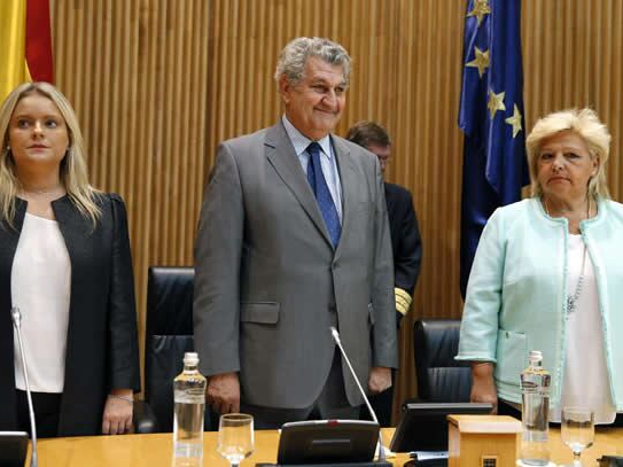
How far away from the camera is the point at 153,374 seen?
3339 mm

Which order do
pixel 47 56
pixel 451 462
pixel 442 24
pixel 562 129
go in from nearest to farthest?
1. pixel 451 462
2. pixel 562 129
3. pixel 47 56
4. pixel 442 24

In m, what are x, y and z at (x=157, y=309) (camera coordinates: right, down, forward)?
(-0.55, 0.27, 3.30)

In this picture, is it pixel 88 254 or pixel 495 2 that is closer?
pixel 88 254

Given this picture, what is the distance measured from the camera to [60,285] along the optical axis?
98.6 inches

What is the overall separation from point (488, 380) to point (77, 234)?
128 centimetres

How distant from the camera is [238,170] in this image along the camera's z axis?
277cm

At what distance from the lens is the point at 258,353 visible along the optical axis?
8.83 feet

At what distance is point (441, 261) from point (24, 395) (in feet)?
8.59

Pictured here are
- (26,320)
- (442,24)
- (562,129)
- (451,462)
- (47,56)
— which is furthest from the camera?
(442,24)

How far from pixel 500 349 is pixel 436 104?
2059mm

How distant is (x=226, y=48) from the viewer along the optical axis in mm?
4496

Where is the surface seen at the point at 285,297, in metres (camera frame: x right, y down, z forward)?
(-0.08, 0.19, 2.69)

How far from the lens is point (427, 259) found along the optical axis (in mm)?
4641

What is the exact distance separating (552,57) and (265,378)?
269 cm

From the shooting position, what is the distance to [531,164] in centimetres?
302

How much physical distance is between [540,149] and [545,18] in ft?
6.16

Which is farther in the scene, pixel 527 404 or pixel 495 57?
pixel 495 57

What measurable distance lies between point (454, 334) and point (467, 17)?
165cm

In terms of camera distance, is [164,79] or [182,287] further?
[164,79]

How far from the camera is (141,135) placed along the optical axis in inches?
172

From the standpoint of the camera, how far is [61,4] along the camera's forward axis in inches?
169

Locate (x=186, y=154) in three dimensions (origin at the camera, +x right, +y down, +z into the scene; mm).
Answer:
(-593, -375, 4410)
